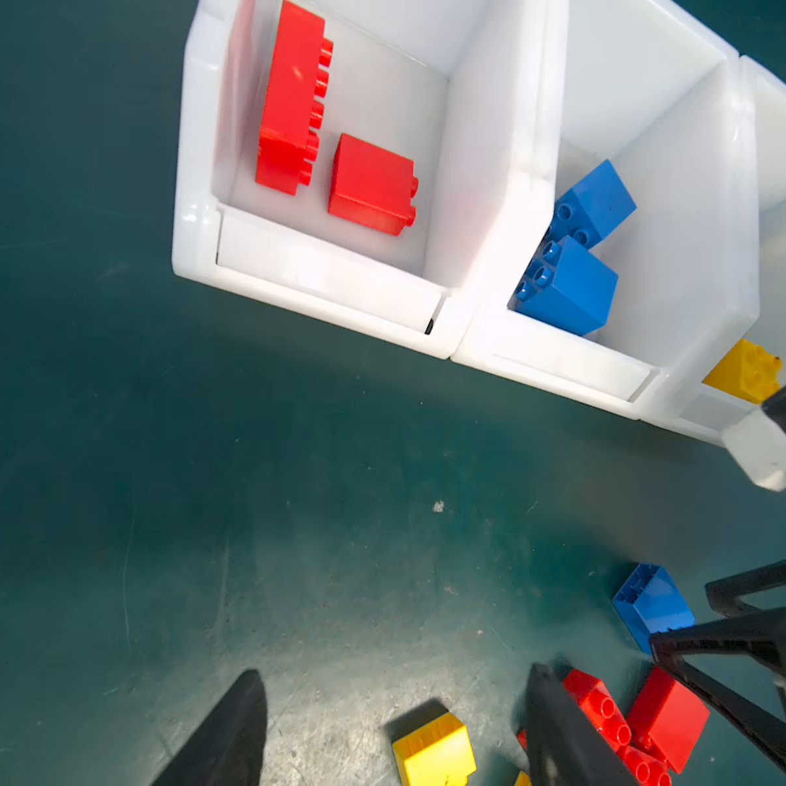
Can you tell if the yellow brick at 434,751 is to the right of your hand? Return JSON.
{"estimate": true}

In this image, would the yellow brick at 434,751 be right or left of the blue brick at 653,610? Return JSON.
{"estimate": "left"}

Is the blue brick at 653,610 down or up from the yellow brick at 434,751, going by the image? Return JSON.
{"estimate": "up"}

